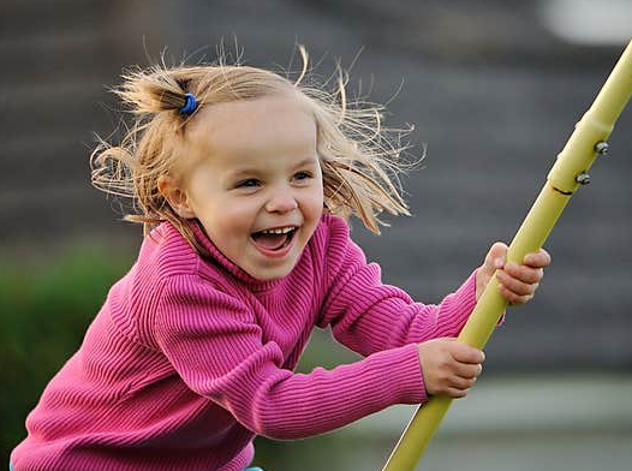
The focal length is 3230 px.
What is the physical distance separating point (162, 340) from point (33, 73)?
11.9m

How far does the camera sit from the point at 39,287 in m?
12.7

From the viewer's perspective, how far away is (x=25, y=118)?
1645 cm

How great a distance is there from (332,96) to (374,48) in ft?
41.2

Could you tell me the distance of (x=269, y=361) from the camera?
16.1 ft

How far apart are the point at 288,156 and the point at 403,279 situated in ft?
35.3

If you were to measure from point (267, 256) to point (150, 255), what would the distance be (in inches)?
9.1

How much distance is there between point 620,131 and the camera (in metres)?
18.5

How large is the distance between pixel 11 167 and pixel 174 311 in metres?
11.5

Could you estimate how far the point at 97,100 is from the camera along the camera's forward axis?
15833 mm

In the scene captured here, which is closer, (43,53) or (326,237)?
(326,237)

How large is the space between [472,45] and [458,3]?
1.71 meters

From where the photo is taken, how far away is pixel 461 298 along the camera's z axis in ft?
17.5

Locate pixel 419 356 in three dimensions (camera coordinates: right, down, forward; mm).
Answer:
(155, 180, 4822)

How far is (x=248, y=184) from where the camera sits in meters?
4.98

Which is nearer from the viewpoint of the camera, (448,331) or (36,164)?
(448,331)

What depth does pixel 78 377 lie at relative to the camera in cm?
535

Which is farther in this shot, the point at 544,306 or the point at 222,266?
the point at 544,306

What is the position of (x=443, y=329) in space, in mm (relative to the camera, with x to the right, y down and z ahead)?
(211, 155, 5314)

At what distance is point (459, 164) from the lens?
17.1m

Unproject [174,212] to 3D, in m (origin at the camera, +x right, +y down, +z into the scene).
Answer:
(-0.23, -0.04, 5.16)
